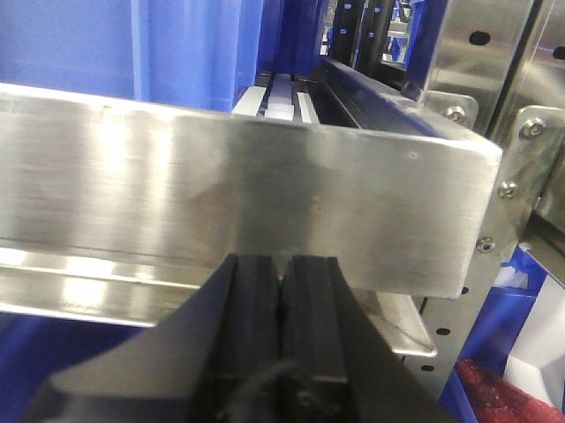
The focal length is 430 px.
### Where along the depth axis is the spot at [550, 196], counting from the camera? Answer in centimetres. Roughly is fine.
Looks like 31 centimetres.

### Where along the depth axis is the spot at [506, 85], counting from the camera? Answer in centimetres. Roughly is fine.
Looks like 27 centimetres.

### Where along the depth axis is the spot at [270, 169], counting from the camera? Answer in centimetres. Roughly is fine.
Looks like 17 centimetres.

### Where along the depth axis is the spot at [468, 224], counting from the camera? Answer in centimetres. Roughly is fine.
Looks like 18 centimetres.

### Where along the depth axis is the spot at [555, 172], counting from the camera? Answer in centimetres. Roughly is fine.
Looks like 31 centimetres.

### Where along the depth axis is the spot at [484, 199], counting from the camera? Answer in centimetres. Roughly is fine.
Looks like 19 centimetres.

